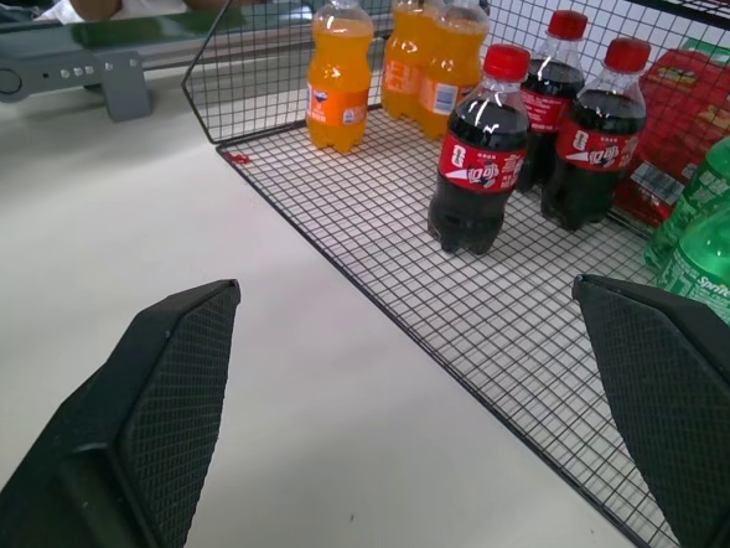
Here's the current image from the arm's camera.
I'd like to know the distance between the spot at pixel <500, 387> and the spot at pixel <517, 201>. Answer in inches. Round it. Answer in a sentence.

The vector from the spot at pixel <500, 387> to the spot at pixel <517, 201> has a length of 9 inches.

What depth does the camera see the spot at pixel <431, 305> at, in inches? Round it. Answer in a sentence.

The spot at pixel <431, 305> sits 14 inches from the camera.

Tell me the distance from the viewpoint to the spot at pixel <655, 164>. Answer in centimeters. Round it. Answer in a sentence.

The spot at pixel <655, 164> is at a depth of 45 centimeters.

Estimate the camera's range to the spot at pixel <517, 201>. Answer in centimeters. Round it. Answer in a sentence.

The distance from the camera to the spot at pixel <517, 201> is 47 centimeters.

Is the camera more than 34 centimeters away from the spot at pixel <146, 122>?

yes

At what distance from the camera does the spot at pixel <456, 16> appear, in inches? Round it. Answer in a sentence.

The range from the camera to the spot at pixel <456, 16> is 18 inches.

